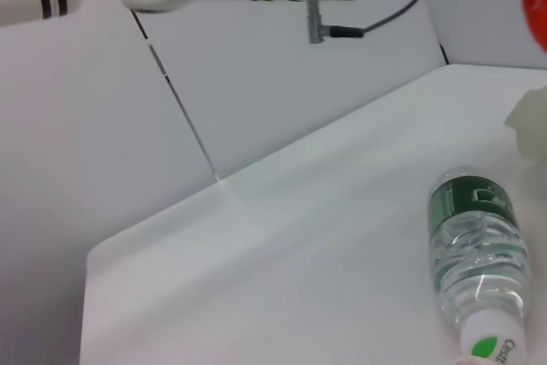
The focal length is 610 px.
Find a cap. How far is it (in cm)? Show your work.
Location: (492, 335)
Endpoints: (461, 337), (524, 337)
Apparent size = 524 - 461 = 63 px
True size: about 3.1 cm
Distance from the camera = focal length * true size / apparent size = 610 * 3.1 / 63 = 30.0 cm
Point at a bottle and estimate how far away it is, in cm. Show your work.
Location: (480, 269)
Endpoints: (431, 267), (529, 265)
Apparent size = sqrt((529 - 431)^2 + (267 - 265)^2) = 98 px
True size: about 6.0 cm
Distance from the camera = focal length * true size / apparent size = 610 * 6.0 / 98 = 37.3 cm
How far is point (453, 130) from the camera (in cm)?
70.9
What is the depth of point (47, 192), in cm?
82.4
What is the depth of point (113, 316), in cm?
61.2
